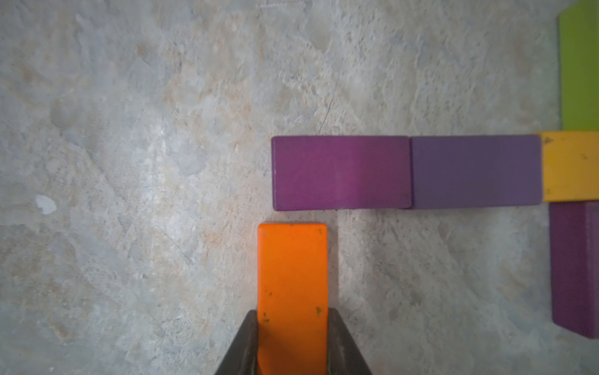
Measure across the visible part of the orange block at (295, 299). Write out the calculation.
Real size ≈ 2.8 cm
Opposite edges: (258, 299), (327, 299)
Size in pixels = 327 − 258 = 69 px
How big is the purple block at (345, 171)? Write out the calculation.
Real size ≈ 6.1 cm
Opposite edges: (272, 173), (410, 170)
Size in pixels = √((410 − 272)² + (173 − 170)²) = 138 px
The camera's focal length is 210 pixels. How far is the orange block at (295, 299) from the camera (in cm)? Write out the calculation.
Distance from the camera = focal length × real size ÷ size in pixels = 210 × 2.8 ÷ 69 = 8.5 cm
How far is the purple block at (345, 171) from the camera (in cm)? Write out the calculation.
Distance from the camera = focal length × real size ÷ size in pixels = 210 × 6.1 ÷ 138 = 9.3 cm
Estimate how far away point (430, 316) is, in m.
0.109
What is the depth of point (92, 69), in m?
0.102
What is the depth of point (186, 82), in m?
0.104
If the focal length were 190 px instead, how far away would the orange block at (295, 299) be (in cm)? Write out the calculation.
Distance from the camera = focal length × real size ÷ size in pixels = 190 × 2.8 ÷ 69 = 7.7 cm
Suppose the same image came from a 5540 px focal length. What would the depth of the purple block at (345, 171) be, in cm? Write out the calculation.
Distance from the camera = focal length × real size ÷ size in pixels = 5540 × 6.1 ÷ 138 = 244.9 cm
